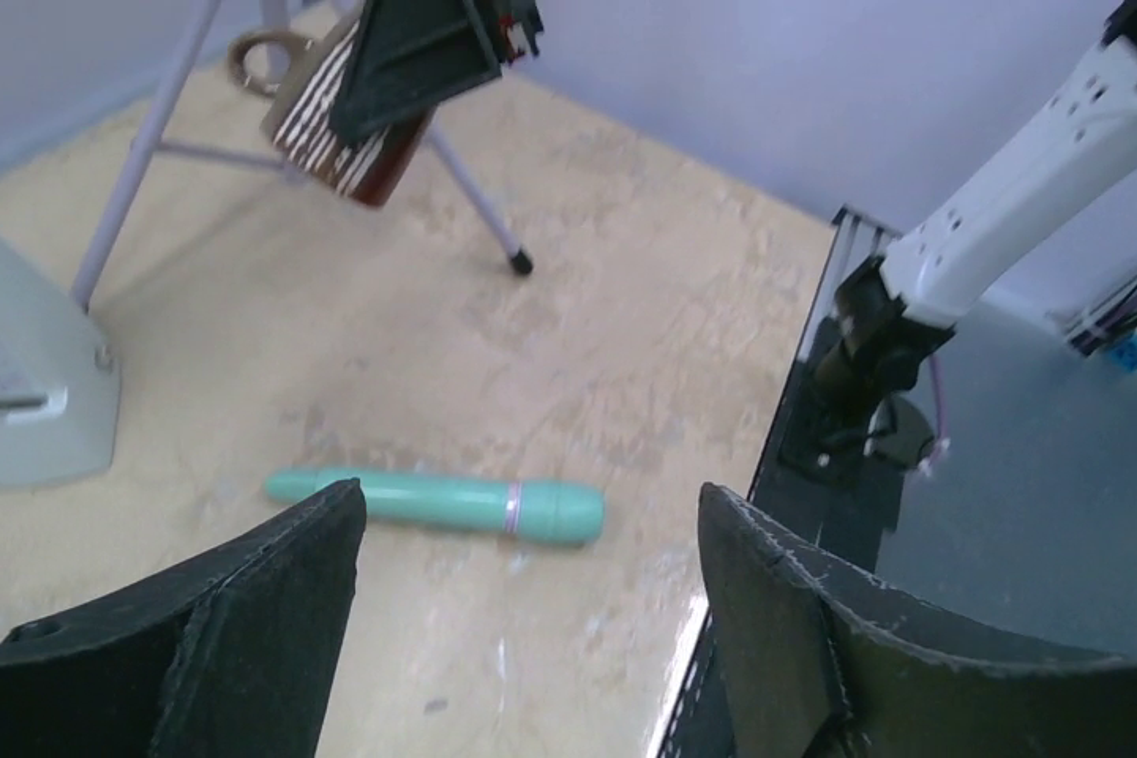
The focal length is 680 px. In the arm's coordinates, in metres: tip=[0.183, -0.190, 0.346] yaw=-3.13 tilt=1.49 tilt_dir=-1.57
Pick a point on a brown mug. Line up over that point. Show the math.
Brown mug: pixel (357, 169)
Where the gripper would land: (439, 749)
Gap right in the picture ~ -0.074 m
Gap up in the picture ~ 0.194 m
Picture right, in the arm's axes = (cos(yaw), sin(yaw)) = (cos(-3.13), sin(-3.13)) = (-1.000, -0.012)
Picture up, in the arm's axes = (-sin(yaw), cos(yaw)) = (0.012, -1.000)
Move = gap right * picture right + gap up * picture up = -0.074 * (-1.000, -0.012) + 0.194 * (0.012, -1.000) = (0.076, -0.193) m
Goal = tip + move = (0.183, -0.190) + (0.076, -0.193) = (0.259, -0.383) m
Distance to move = sqrt(0.076**2 + (-0.193)**2) = 0.207 m
Lined up to begin with (within 0.02 m)? 0.207 >= 0.02, so no
